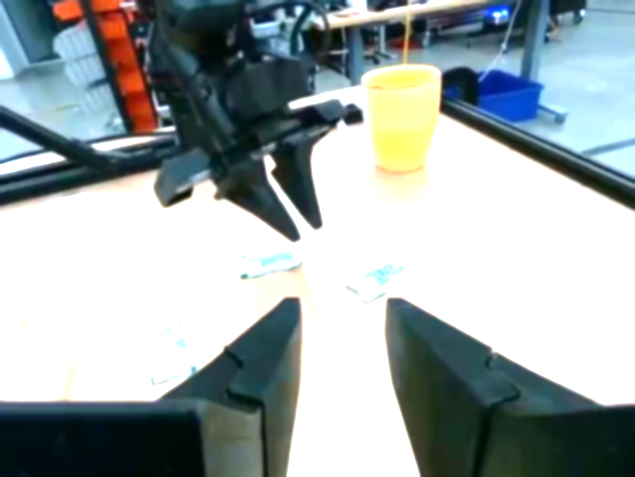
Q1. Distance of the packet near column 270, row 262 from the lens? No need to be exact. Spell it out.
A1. Fifteen inches

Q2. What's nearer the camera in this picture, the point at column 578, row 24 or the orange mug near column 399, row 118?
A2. The orange mug near column 399, row 118

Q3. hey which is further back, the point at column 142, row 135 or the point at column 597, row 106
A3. The point at column 597, row 106

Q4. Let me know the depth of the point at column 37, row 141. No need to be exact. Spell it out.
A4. Twenty-one inches

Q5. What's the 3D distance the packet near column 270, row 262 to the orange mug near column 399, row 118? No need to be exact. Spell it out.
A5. Eight inches

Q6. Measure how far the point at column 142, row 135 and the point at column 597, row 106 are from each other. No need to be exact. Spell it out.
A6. One hundred twelve inches

